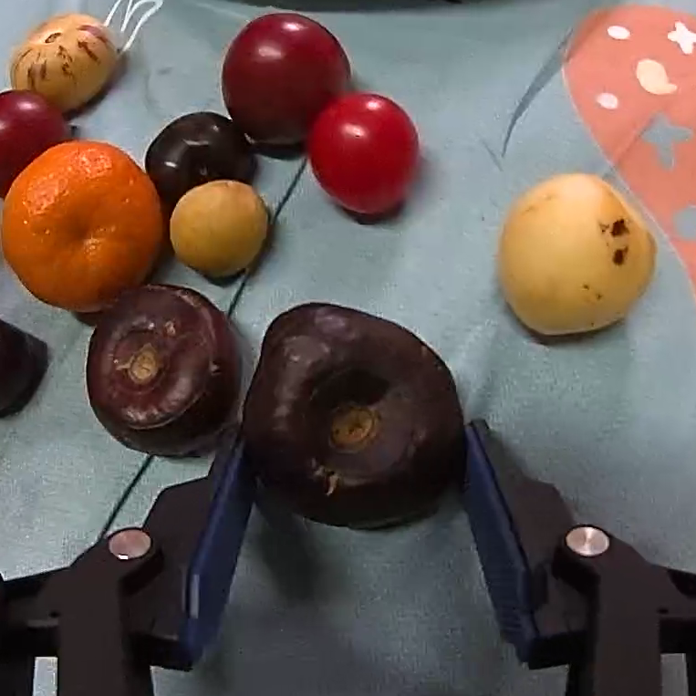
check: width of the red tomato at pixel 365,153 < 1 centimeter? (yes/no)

no

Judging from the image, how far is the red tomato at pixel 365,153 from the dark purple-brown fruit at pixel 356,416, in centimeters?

6.6 centimeters

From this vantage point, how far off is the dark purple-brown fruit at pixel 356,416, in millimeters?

111 millimeters

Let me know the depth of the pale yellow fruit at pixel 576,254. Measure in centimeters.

10.9 centimeters

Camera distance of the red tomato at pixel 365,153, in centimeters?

13.9 centimeters

